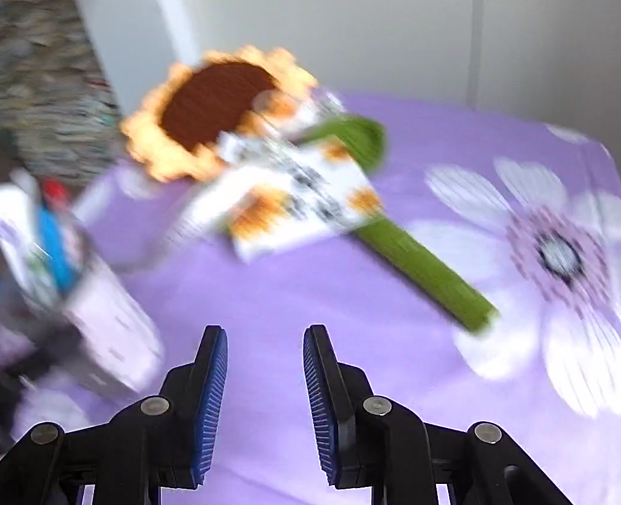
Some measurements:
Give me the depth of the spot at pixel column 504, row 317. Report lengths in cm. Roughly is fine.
I'd estimate 23 cm.

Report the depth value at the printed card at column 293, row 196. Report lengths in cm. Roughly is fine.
Estimated at 28 cm.

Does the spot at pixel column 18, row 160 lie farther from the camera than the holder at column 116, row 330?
yes

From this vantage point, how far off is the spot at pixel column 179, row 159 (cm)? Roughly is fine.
33 cm.

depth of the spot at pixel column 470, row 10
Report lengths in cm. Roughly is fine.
Maybe 46 cm.

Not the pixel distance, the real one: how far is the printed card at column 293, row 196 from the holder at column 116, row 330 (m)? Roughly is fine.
0.16 m or so.

